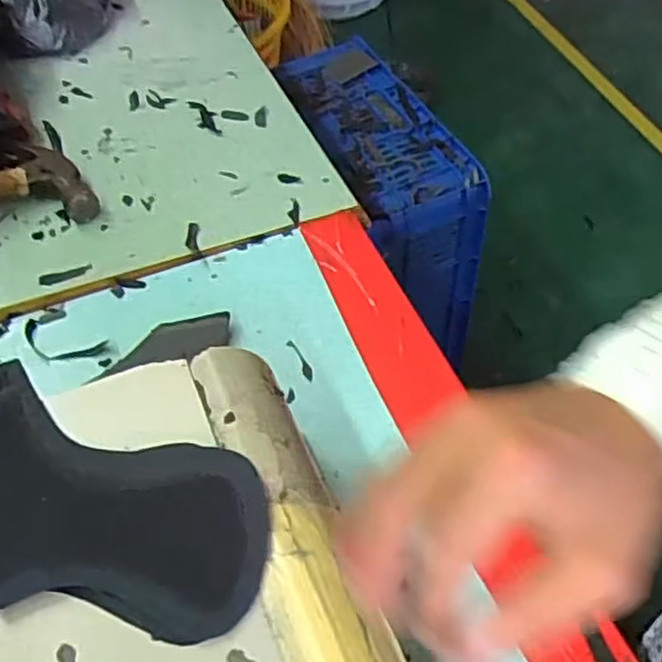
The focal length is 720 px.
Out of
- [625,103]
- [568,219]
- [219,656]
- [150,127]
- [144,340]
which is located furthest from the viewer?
[625,103]

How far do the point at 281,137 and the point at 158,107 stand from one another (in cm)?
14.6

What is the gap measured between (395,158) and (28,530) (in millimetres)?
812

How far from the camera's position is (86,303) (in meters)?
0.60

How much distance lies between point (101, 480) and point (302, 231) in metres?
0.36

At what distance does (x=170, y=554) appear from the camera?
1.012 feet

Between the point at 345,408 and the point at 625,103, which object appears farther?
the point at 625,103

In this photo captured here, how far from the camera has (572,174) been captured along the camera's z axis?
1.93 meters

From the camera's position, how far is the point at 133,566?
30.7 centimetres

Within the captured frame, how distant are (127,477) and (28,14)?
0.70 m

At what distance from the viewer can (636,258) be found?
5.581ft

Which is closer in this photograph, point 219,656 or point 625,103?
point 219,656

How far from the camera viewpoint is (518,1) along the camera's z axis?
2526 millimetres

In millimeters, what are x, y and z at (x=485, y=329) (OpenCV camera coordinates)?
(325, -3, 1511)

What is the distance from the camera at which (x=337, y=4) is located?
2.54 metres

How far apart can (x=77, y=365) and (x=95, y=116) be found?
0.33 metres

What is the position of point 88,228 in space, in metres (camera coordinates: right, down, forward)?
(-0.218, -0.092, 0.652)

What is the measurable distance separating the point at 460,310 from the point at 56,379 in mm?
724

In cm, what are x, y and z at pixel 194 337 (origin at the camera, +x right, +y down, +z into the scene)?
(-10.7, 0.5, 56.8)

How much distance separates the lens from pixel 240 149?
0.72 metres

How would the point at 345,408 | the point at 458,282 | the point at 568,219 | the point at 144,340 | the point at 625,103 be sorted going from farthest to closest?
the point at 625,103 → the point at 568,219 → the point at 458,282 → the point at 144,340 → the point at 345,408

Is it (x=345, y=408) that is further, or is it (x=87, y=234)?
(x=87, y=234)

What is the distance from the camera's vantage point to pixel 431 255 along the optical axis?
1052mm
